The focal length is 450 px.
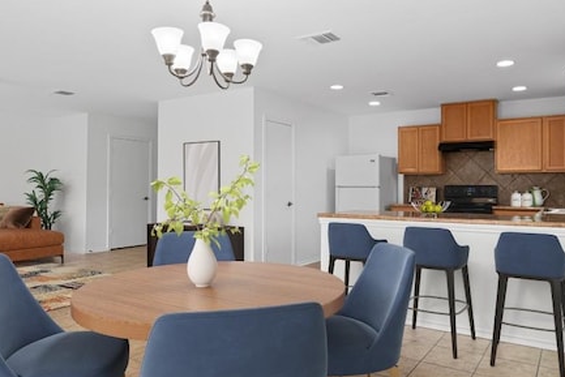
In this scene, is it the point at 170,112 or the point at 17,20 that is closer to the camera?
the point at 17,20

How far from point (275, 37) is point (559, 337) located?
3.00 metres

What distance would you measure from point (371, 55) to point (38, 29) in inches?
114

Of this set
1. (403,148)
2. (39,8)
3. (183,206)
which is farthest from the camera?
(403,148)

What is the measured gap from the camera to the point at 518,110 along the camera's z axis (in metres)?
6.32

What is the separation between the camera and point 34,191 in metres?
7.99

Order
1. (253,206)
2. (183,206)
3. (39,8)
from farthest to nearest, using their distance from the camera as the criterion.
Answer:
1. (253,206)
2. (39,8)
3. (183,206)

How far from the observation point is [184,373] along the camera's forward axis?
107 centimetres

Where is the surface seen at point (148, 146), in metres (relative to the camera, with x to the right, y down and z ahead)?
(-2.58, -0.81, 8.71)

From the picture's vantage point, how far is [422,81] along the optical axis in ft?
17.2

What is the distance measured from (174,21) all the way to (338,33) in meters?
1.31

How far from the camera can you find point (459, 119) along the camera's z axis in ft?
20.9

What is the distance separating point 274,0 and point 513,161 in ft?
14.6

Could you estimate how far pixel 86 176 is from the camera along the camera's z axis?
767cm

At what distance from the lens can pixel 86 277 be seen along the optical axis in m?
5.71

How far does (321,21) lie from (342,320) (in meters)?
2.29

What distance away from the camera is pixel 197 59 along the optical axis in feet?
14.7

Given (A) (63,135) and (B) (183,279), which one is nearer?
(B) (183,279)

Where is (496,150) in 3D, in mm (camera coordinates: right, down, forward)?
(3018, -534, 6146)

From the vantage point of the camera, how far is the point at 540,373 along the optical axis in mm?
2731

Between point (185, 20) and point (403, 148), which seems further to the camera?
point (403, 148)

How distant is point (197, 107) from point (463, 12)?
395 centimetres

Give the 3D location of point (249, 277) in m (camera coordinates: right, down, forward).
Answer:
(-0.15, 0.43, 2.16)
